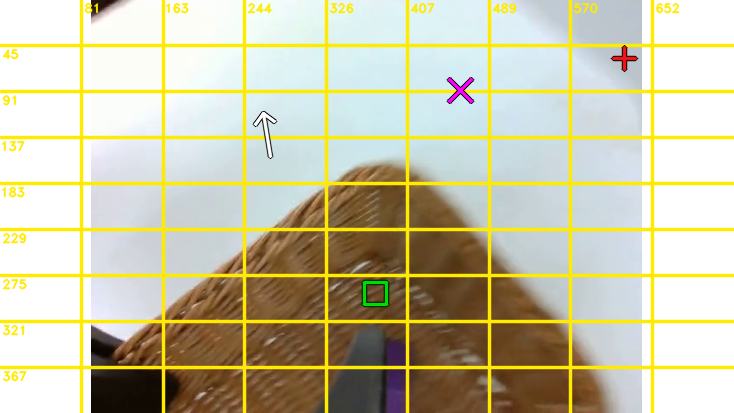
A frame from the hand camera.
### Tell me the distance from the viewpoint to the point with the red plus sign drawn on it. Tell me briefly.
Somewhere near 55.4 cm.

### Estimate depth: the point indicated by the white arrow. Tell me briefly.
About 52.6 cm from the camera.

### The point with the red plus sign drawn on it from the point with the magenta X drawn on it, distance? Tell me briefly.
Close to 17.9 cm.

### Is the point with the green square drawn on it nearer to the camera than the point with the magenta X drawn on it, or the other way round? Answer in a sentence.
The point with the green square drawn on it is the nearer one.

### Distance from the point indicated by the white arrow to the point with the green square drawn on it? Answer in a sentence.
My estimate is 23.6 cm.

